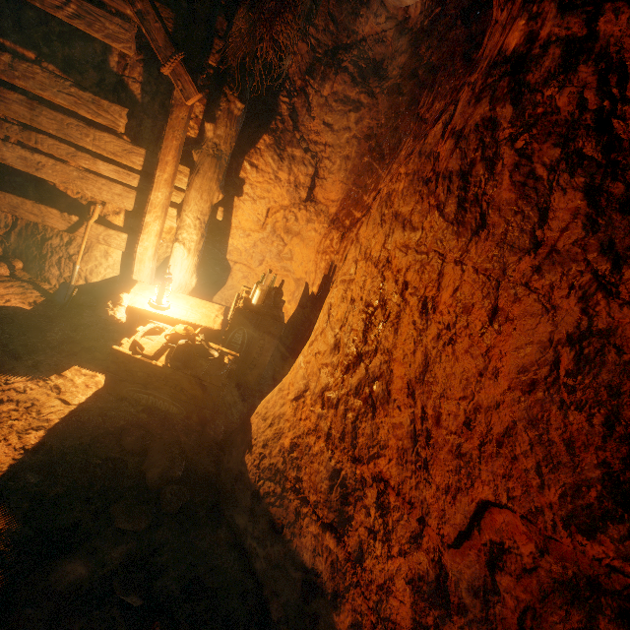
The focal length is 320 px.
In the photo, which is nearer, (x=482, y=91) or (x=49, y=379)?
(x=482, y=91)

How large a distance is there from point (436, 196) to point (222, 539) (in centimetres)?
287

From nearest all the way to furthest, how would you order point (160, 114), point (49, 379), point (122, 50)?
point (49, 379), point (122, 50), point (160, 114)

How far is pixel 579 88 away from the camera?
100 centimetres

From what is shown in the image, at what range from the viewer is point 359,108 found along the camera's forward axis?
12.3 feet

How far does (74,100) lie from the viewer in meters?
3.18

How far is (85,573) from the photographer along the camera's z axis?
1984 millimetres

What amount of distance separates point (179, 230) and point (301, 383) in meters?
2.43

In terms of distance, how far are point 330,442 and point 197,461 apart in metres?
1.42

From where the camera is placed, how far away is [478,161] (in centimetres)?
134

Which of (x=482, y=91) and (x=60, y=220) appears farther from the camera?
(x=60, y=220)

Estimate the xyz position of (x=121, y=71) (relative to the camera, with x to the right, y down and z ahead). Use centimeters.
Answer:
(-209, -263, 340)

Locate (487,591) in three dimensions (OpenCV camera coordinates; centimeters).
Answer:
(64, 102, 117)

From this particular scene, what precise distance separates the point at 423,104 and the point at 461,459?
293cm

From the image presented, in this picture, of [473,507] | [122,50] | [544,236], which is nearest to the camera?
[544,236]

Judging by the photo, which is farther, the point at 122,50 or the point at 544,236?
the point at 122,50

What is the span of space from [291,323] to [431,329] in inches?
129

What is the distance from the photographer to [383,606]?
157 centimetres

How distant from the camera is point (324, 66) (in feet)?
12.5

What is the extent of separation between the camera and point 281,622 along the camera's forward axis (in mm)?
2104

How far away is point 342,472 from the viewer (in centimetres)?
201

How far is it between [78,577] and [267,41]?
4.41m

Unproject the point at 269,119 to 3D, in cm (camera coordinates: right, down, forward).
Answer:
(-57, -242, 391)
